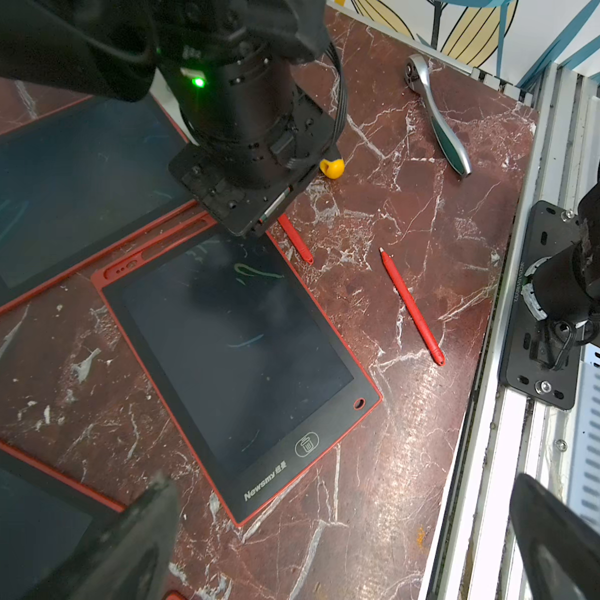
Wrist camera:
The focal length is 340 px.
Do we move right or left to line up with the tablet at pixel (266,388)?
left
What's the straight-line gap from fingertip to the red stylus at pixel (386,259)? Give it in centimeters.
25.2 cm
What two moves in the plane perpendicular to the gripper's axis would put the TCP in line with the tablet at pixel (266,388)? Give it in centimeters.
left 6.4 cm and down 10.0 cm
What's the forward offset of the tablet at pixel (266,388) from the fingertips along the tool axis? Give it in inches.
6.1 in
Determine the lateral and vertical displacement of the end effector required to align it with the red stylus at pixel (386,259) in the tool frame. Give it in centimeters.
right 4.2 cm and down 2.8 cm
